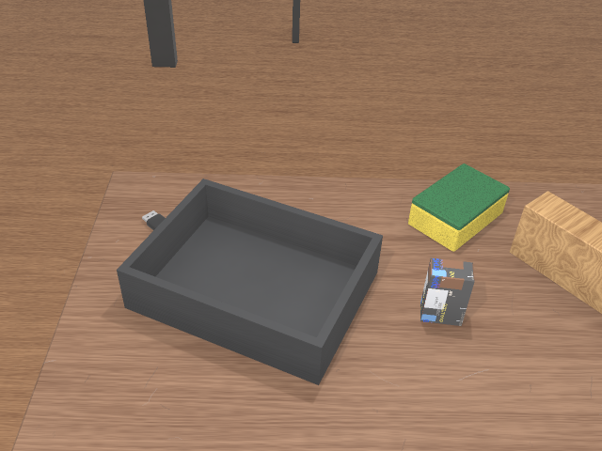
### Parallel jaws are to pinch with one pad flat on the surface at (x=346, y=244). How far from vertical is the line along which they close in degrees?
90

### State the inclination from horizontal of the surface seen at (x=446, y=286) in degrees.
90

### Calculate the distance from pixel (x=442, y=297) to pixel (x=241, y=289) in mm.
172

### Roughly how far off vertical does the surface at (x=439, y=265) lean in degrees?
90

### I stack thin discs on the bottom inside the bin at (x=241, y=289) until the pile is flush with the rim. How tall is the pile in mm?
40

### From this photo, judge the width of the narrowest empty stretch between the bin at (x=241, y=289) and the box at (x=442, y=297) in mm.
47

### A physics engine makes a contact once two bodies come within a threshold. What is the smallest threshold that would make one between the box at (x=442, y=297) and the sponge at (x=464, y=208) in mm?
70

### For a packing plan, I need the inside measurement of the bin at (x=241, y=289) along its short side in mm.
122

